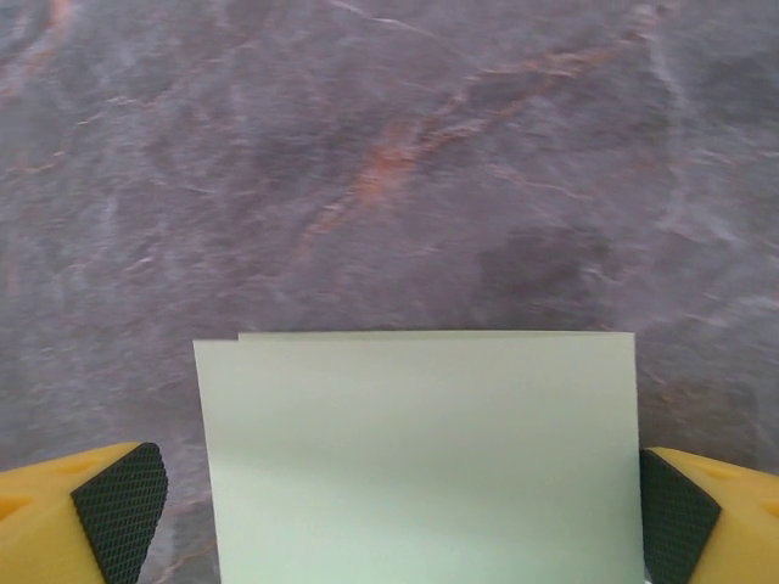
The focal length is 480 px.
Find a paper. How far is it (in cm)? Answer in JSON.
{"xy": [377, 456], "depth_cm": 9.8}
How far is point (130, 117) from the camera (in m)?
0.132
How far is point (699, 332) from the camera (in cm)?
9.4
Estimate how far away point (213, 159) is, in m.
0.125
